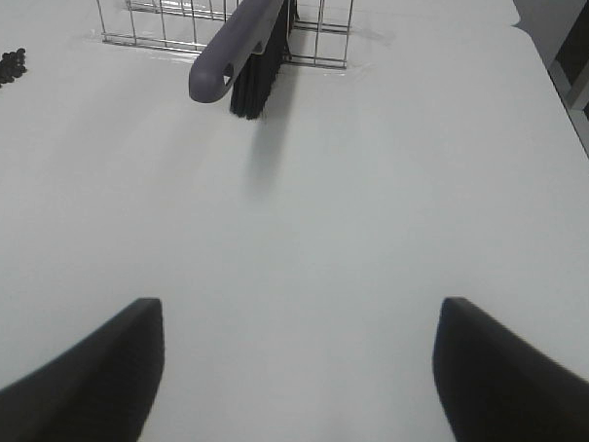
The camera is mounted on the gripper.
Estimate how far the brush seen at (243, 49) lies from the spot at pixel (291, 417) in the physical scene. (Unit: centimeters)
Around 24.0 cm
Distance of the spot at pixel (488, 203) relative to the spot at pixel (5, 335)? (Unit: centimeters)
Around 41.8 cm
Quick check: how far is the spot at pixel (493, 308) from the spot at pixel (346, 226)? (Unit: centimeters)
Around 13.7 cm
Could you check which is nearer to the camera, the brush seen at (243, 49) or the spot at pixel (221, 328)?
The brush seen at (243, 49)
camera distance: the spot at pixel (5, 335) less than the spot at pixel (315, 28)?
Yes
Find the distance between the spot at pixel (291, 417) and the camera. (Unit: centimeters)
Around 33.0 cm
which is deeper the spot at pixel (493, 308) or the spot at pixel (488, 203)
The spot at pixel (488, 203)
